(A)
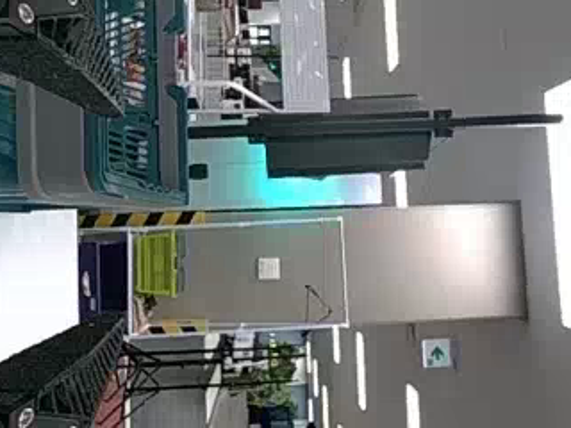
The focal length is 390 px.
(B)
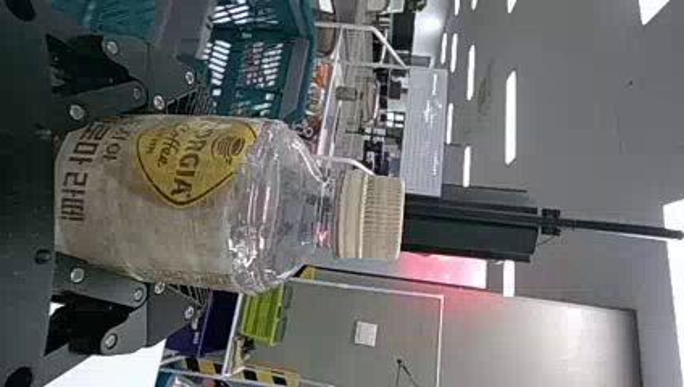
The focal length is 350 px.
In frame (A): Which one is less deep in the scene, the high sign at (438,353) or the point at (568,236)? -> Comparing the high sign at (438,353) with the point at (568,236), the nearer to the camera is the point at (568,236).
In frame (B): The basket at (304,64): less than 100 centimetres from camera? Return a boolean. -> true
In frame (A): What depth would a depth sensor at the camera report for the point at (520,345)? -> The range from the camera to the point at (520,345) is 243 centimetres.
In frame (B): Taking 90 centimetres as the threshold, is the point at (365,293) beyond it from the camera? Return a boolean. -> true
